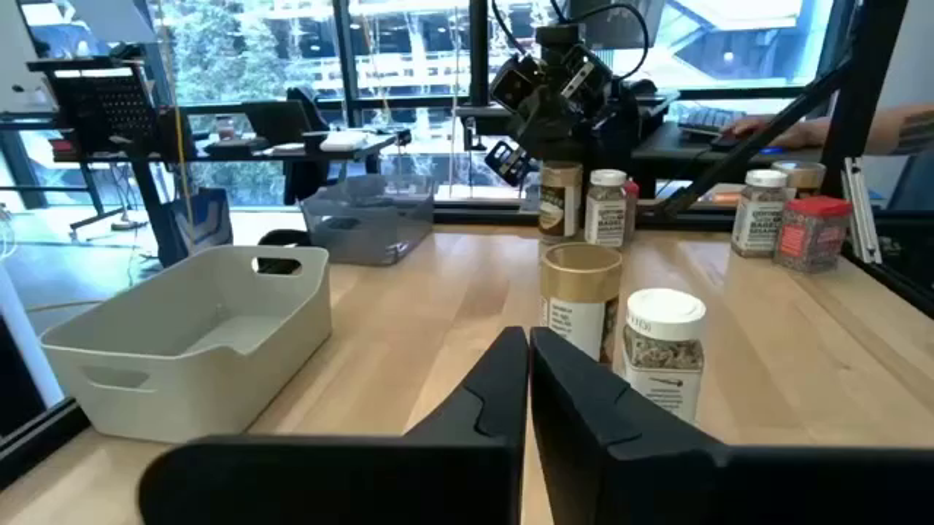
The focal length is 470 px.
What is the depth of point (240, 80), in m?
3.563
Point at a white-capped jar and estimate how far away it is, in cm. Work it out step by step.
Pixel: (663, 333)
Endpoints: (624, 353), (704, 355)
Size in the image = √((704 - 624)² + (355 - 353)²) = 80 px
Real size ≈ 4.4 cm
Depth = focal length × real size / size in the image = 470 × 4.4 / 80 = 25.9 cm
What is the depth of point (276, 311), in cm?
49.6
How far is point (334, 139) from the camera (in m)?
2.073
